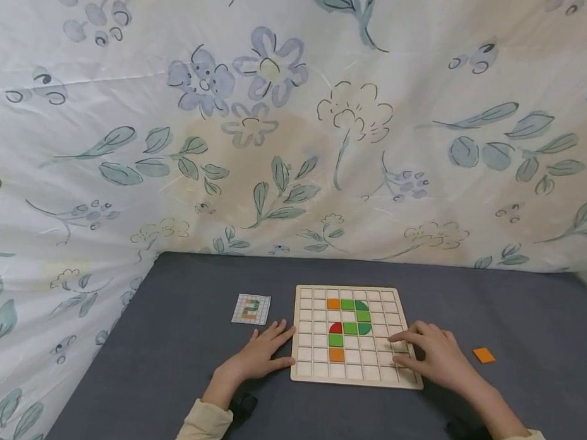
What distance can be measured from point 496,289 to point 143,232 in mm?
919

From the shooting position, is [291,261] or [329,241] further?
[291,261]

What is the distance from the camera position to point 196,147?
51.6cm

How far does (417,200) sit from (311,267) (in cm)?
33.3

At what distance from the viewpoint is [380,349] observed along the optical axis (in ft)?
1.850

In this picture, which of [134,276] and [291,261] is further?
[291,261]

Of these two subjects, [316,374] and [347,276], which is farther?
[347,276]

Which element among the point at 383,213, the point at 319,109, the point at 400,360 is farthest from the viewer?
the point at 383,213

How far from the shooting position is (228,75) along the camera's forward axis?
42.2 centimetres

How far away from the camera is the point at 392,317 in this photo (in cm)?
61.2

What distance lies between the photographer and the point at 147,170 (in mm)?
496

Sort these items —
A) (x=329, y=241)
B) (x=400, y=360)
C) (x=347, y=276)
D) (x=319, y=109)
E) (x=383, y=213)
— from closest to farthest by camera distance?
(x=319, y=109) → (x=400, y=360) → (x=383, y=213) → (x=329, y=241) → (x=347, y=276)

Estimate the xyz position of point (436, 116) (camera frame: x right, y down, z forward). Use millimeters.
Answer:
(216, -173, 458)

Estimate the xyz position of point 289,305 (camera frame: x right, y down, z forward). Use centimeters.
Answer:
(-0.8, 20.9, 65.2)

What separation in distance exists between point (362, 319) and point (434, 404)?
18.5 cm

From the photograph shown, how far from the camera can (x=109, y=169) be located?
0.450 meters

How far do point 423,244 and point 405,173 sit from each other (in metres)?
0.220

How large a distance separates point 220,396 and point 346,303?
322 millimetres

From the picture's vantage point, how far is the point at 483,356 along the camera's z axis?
55.4cm

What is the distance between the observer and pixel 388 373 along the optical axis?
528 millimetres

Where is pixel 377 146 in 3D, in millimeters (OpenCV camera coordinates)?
(139, -135, 500)

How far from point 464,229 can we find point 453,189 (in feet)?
0.419

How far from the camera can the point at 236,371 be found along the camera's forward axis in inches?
17.97
